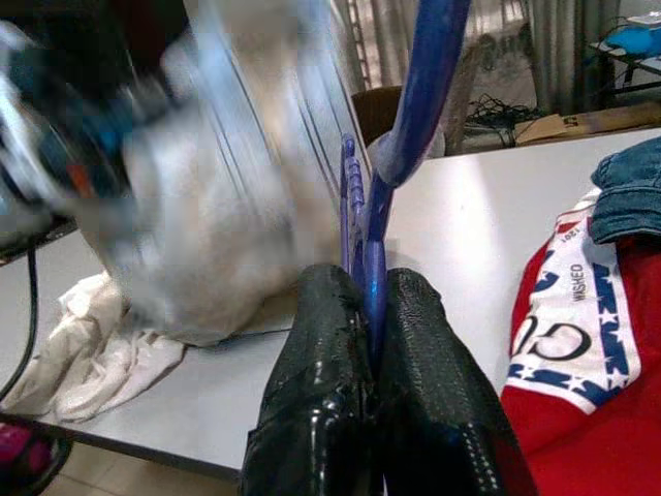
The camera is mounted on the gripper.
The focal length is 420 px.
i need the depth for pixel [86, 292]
It's 448 mm away.
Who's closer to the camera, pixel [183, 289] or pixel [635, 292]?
Going with pixel [635, 292].
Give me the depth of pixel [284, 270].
It's 335 mm away.
